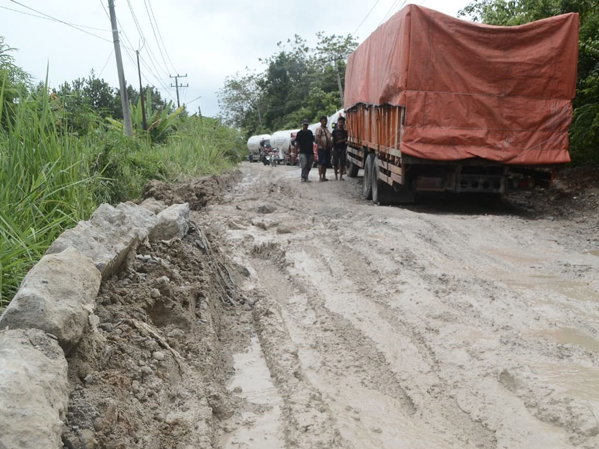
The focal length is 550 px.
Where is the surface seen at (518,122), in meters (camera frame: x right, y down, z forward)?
(3.31, -1.54, 8.18)

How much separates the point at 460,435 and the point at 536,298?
2.08 meters

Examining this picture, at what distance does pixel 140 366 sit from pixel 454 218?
5.92 m

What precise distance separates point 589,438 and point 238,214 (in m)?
6.77

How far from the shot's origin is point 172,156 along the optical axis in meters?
14.0

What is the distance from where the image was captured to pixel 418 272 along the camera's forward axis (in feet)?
16.5

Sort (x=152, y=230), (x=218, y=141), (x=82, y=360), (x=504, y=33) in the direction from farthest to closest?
(x=218, y=141), (x=504, y=33), (x=152, y=230), (x=82, y=360)

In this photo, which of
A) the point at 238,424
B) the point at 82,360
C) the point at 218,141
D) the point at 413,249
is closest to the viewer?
the point at 82,360

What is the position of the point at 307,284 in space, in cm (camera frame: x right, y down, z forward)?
(7, 55, 500)

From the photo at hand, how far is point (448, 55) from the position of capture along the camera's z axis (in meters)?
8.09

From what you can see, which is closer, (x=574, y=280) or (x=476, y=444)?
(x=476, y=444)

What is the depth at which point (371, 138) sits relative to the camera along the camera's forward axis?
11193mm

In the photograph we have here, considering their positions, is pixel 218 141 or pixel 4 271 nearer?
pixel 4 271

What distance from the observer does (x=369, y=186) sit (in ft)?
36.1

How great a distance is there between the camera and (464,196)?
10.8m

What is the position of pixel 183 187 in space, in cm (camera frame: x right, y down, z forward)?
(-212, -68, 1009)

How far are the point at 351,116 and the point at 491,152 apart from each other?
6.84 m

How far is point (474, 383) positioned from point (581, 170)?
9390 mm

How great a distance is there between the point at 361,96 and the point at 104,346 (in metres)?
10.6

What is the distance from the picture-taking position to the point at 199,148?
17.4 m

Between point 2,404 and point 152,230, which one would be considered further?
point 152,230

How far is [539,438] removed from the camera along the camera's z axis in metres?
2.49

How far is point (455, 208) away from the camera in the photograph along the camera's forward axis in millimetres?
9474
